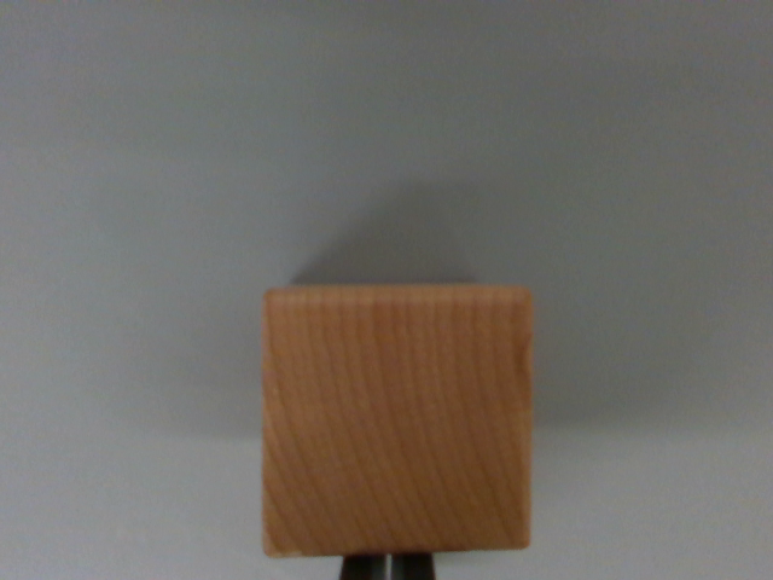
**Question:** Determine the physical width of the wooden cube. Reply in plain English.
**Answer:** The true width of the wooden cube is 4.3 cm.

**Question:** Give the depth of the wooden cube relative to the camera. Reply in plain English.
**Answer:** From where the picture was taken, the wooden cube is about 11.8 cm away.

